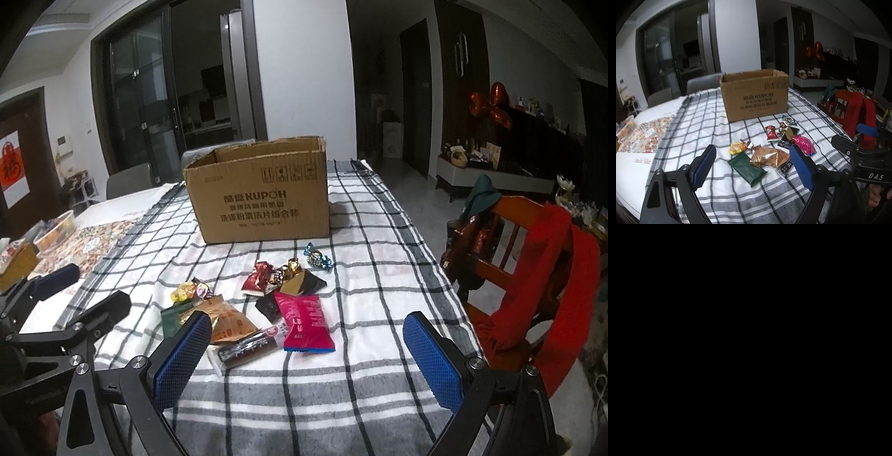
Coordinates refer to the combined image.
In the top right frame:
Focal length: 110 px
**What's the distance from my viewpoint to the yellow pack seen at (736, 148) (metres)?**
0.265 m

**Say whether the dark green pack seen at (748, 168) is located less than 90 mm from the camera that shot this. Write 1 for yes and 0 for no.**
0

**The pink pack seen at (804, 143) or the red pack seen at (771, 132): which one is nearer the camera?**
the pink pack

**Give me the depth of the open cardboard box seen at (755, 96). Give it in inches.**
13.5 in

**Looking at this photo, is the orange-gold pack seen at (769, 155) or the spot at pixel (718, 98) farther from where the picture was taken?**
the spot at pixel (718, 98)

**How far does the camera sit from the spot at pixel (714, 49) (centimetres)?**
116.7 cm

